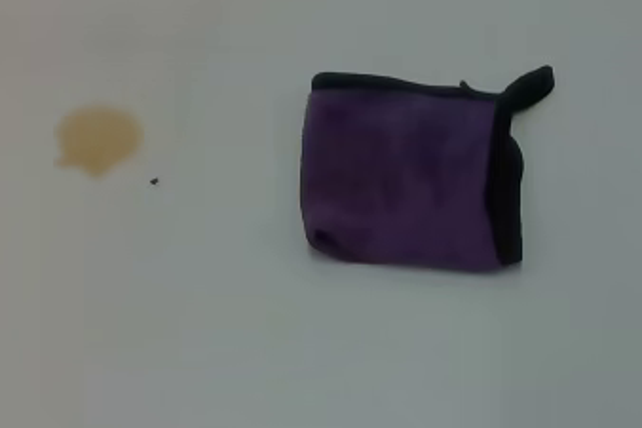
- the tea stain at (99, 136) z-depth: 604 millimetres.
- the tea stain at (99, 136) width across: 41 millimetres.
